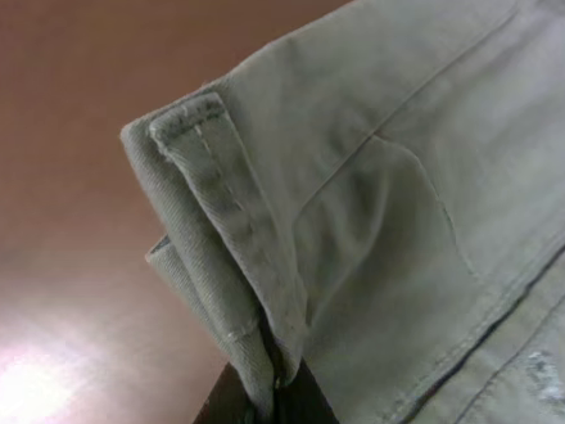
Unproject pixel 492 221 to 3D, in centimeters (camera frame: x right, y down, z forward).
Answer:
(8.9, 0.4, 18.0)

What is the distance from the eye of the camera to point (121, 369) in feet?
0.727

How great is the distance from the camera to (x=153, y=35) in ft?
0.838

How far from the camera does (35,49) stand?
0.283 meters

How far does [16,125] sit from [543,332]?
1.061ft

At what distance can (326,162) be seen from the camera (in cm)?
20.8

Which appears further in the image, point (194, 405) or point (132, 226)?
point (132, 226)

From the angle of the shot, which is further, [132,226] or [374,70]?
[132,226]

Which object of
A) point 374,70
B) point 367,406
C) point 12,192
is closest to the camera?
point 367,406

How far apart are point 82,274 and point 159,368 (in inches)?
2.90

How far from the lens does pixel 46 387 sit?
233mm

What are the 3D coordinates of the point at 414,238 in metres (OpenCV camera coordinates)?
(0.059, 0.012, 0.190)

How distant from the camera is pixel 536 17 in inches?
7.31

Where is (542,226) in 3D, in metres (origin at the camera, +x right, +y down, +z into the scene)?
(0.106, 0.006, 0.173)

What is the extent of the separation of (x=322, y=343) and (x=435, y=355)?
4.9 centimetres

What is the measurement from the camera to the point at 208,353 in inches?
8.25

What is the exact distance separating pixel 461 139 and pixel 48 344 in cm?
24.8

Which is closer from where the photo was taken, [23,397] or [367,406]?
[367,406]

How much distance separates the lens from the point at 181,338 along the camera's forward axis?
0.705 ft

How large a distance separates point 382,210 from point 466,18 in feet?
0.315

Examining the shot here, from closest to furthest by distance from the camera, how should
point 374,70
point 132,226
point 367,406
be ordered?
point 367,406, point 374,70, point 132,226

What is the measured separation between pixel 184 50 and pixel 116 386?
19.5 cm

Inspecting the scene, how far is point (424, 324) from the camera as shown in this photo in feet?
0.598
